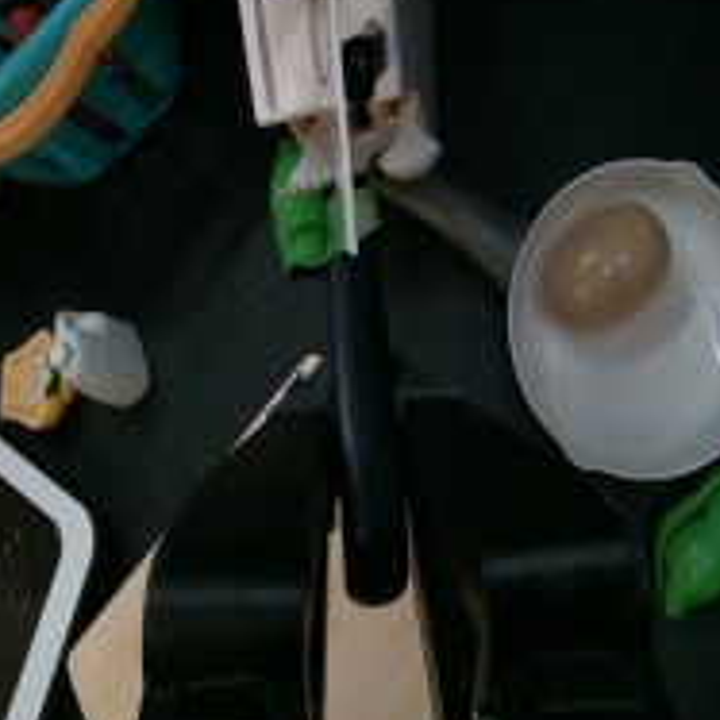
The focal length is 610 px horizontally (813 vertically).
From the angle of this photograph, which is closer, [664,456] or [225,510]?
[225,510]

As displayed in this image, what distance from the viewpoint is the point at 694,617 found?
28.1 cm

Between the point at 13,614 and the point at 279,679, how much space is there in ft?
1.12

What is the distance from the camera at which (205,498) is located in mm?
88

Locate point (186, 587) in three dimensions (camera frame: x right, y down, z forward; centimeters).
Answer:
(-2.1, 2.1, 7.3)

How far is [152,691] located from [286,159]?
30.9 centimetres

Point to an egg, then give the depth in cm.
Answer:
[625, 282], 27.8 cm

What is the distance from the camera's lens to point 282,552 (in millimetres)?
77

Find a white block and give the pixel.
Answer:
[394,32]

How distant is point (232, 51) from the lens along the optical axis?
0.40 meters

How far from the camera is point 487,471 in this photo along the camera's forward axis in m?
0.09

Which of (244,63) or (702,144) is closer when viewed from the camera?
(702,144)

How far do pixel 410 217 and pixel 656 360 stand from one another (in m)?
0.14

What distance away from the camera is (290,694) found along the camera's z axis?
0.239 feet

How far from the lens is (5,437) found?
401mm

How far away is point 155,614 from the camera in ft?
0.24

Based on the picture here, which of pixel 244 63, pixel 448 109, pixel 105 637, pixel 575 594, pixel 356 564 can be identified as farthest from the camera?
pixel 244 63

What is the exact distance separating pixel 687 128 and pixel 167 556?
321 millimetres

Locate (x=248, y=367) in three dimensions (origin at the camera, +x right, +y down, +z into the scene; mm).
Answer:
(-67, 3, 360)
